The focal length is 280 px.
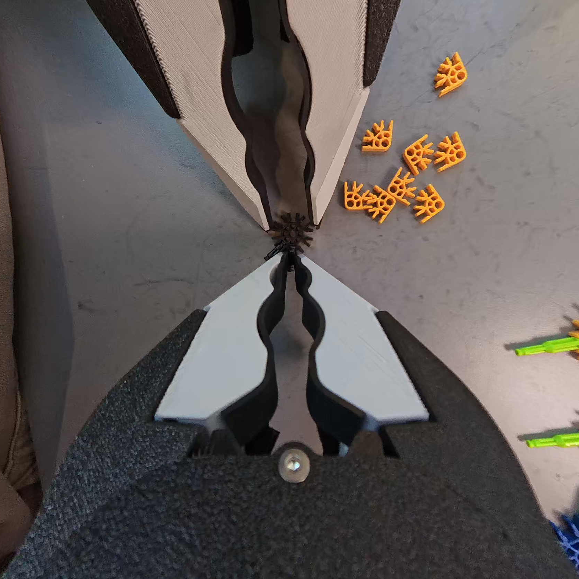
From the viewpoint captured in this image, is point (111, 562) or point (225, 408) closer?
point (111, 562)

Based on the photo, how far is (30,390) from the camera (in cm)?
17.9

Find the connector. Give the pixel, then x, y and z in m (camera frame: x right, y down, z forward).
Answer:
[292,232], at (0.002, -0.032, 0.154)

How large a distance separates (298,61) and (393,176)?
7.9cm

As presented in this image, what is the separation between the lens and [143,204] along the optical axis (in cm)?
16.2

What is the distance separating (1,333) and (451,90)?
0.272 meters

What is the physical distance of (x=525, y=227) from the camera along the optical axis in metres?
0.143

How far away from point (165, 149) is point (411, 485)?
182 millimetres

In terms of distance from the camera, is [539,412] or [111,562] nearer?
[111,562]

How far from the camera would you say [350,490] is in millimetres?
49

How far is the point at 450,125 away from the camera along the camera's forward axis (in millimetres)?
142

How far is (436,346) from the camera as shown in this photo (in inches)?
6.00

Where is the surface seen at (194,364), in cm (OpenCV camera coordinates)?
(-2.6, 2.1, 7.7)

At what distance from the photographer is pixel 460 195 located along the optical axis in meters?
0.145

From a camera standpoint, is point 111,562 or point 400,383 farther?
point 400,383

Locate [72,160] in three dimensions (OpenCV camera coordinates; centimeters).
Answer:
(-12.6, -7.5, 16.4)

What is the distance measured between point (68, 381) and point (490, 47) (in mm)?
301

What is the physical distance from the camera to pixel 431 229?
148mm
